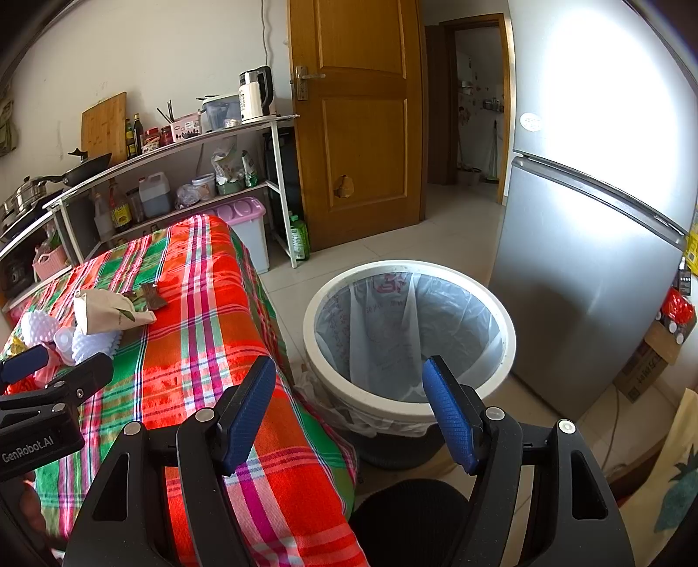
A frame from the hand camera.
| the bag-lined trash bin seen at (502, 323) z distance from camera | 10.7 in. |
| the surface at (399, 396) depth | 17.9 in. |
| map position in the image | Map not visible. |
| the surface at (157, 140) depth from viewpoint | 34.7 in. |
